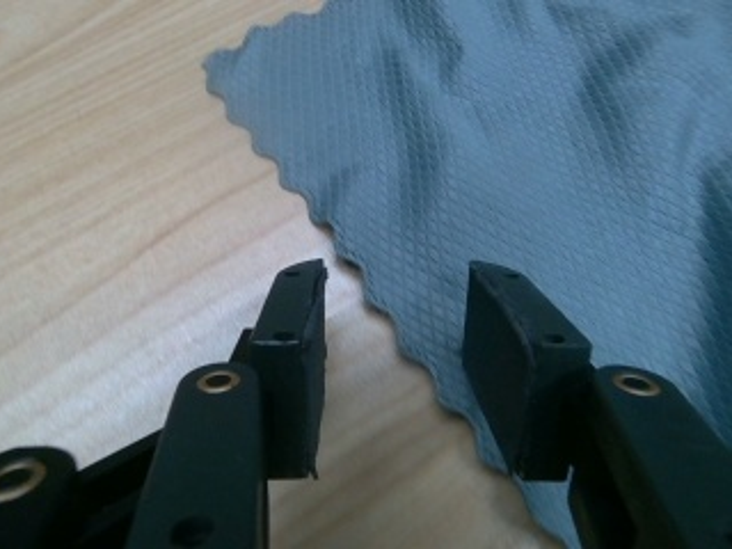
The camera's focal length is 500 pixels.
**Question:** Depth ordering question: the spot at 161,207 in front of the spot at 275,465 relative to the camera?
**Answer:** No.

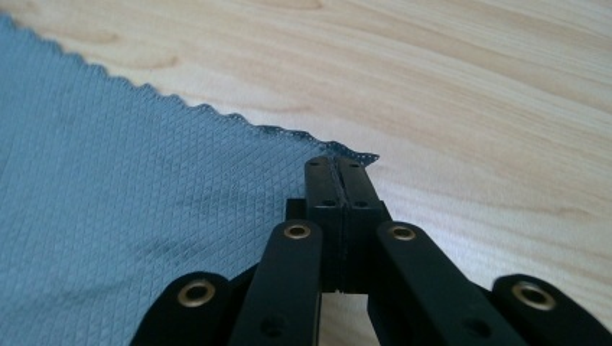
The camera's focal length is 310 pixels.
**Question:** Depth ordering question: the spot at 38,307 in front of the spot at 472,258 relative to the camera?
**Answer:** Yes.

